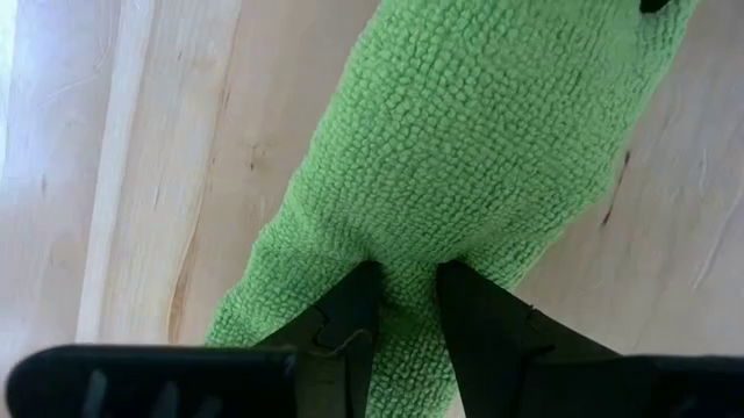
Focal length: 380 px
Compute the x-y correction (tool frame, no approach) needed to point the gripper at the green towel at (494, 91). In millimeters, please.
18 mm right, 52 mm up
